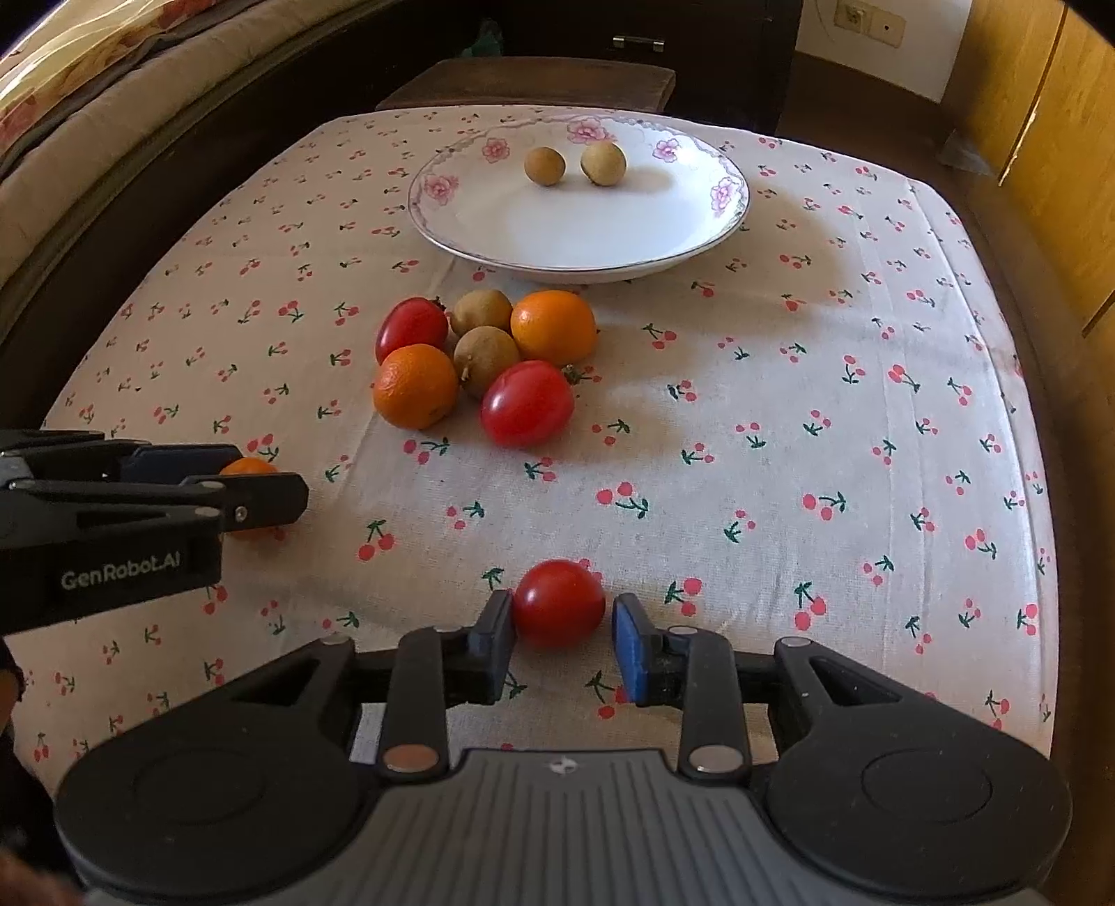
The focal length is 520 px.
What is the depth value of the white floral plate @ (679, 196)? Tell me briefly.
Maybe 27.1 cm.

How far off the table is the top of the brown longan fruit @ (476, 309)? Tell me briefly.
Its top is 2.1 cm up.

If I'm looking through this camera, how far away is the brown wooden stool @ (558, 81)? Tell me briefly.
The depth is 39.4 cm.

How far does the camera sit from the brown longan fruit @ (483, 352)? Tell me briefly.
About 20.0 cm.

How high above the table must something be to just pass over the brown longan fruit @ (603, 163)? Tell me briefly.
It reaches 2.6 cm.

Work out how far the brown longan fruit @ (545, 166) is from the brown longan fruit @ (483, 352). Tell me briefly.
It comes to 15.8 cm.

